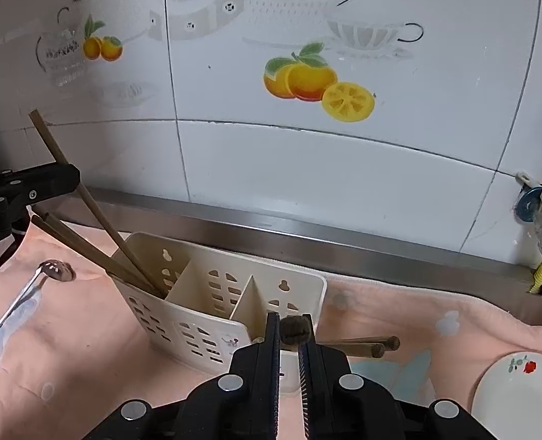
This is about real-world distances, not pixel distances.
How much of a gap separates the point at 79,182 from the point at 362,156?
0.239 m

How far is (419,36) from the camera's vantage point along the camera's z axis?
19.7cm

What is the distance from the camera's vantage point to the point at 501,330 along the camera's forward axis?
11.38 inches

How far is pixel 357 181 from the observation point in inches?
11.77

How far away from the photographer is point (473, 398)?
0.875 feet

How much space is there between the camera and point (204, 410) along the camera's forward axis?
0.063 meters

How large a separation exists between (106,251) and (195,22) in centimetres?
34.5

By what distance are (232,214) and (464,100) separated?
0.274 m

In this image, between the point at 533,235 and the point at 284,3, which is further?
the point at 533,235

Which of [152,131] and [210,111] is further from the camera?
[152,131]

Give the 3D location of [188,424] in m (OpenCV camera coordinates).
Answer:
(-0.020, 0.046, 0.058)

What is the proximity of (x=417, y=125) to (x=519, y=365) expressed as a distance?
32.4 cm

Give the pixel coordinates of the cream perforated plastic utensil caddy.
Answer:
[205, 306]

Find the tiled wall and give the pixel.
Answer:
[336,170]

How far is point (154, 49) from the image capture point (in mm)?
266

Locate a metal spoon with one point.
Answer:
(55,270)

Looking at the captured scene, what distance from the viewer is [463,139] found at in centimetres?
23.5

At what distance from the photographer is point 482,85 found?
200mm

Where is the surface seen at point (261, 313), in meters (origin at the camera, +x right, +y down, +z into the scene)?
(-0.009, 0.092, 0.296)

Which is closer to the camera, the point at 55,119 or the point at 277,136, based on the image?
the point at 277,136

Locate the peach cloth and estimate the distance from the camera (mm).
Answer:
(94, 346), 333 mm
